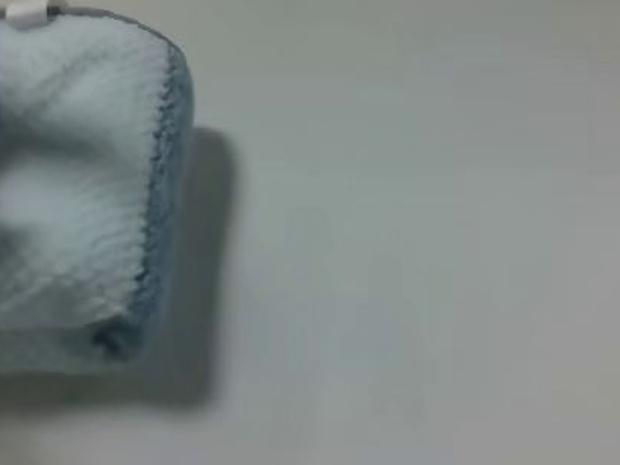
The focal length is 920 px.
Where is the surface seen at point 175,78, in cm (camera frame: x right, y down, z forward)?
(-6.4, -7.3, 43.3)

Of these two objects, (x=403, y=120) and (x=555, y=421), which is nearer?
(x=555, y=421)

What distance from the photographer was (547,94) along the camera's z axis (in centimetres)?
57.5

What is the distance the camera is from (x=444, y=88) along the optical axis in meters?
0.570

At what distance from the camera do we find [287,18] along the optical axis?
59.6 centimetres

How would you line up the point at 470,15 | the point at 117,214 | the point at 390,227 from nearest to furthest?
the point at 117,214, the point at 390,227, the point at 470,15

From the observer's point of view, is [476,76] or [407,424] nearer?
[407,424]

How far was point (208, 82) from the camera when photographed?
1.803 ft

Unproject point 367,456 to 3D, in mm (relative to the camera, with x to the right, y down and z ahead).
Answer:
(25, 98, 408)

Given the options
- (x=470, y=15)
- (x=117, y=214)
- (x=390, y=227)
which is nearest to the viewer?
(x=117, y=214)

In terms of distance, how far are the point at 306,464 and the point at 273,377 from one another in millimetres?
44

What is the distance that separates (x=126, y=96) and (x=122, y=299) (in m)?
0.101

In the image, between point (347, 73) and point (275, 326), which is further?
point (347, 73)

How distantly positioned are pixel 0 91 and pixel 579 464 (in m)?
0.307

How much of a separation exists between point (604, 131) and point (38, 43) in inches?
13.03

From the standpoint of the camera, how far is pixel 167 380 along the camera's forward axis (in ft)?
1.362

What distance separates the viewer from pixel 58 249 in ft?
1.216

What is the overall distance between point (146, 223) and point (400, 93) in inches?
9.01

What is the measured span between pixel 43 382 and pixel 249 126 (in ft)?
0.636

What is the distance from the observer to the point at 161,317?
0.396 meters

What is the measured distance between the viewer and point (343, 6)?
611mm

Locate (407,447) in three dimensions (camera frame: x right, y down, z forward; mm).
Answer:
(42, 95, 414)

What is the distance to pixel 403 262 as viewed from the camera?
18.87 inches
